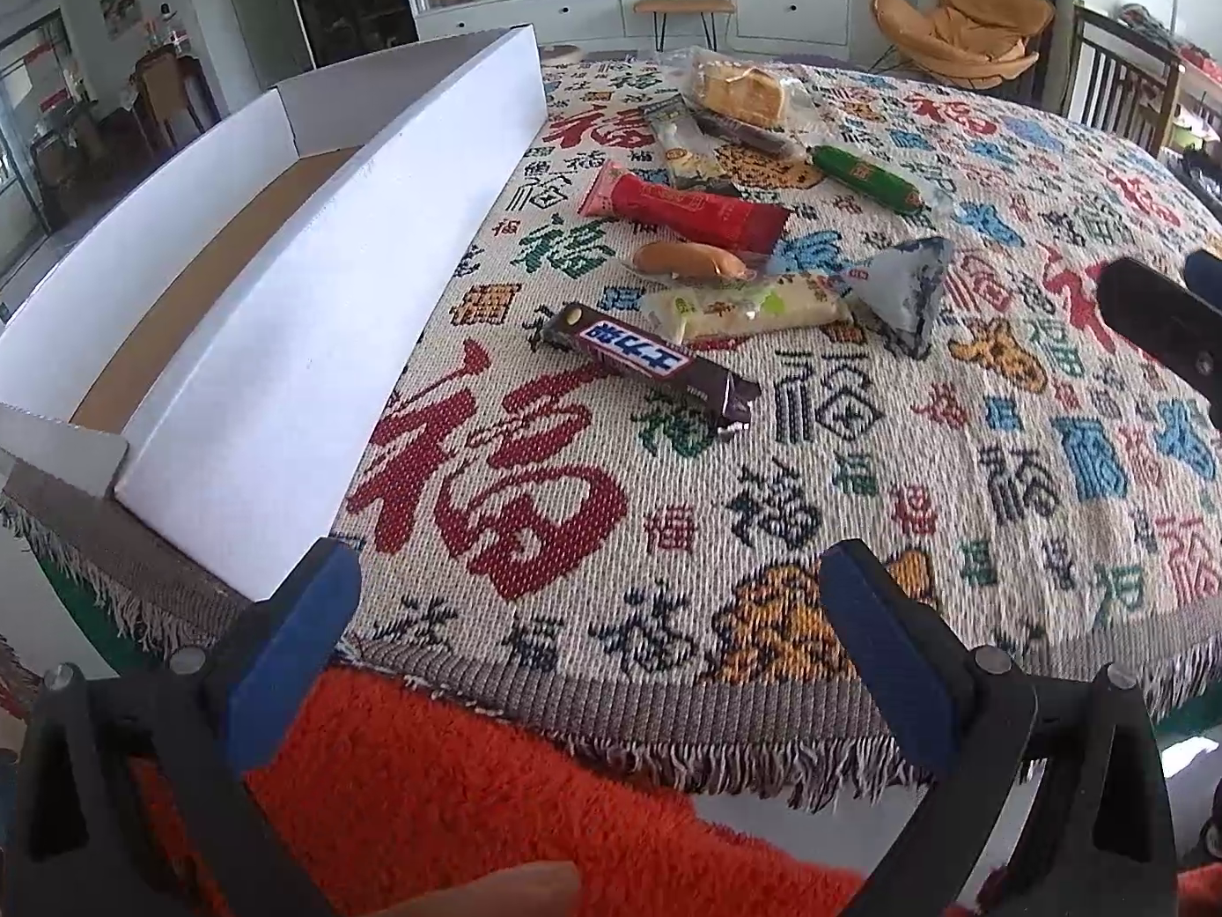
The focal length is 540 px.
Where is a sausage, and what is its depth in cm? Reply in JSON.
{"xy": [688, 260], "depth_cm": 26.5}
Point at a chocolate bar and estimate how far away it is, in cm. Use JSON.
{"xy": [645, 366], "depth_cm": 22.4}
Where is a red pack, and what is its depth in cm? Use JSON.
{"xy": [680, 207], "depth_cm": 29.5}
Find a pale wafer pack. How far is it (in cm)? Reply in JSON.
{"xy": [746, 313], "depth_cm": 24.1}
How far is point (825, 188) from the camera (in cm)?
34.3
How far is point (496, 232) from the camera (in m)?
0.344
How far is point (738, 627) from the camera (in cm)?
16.2
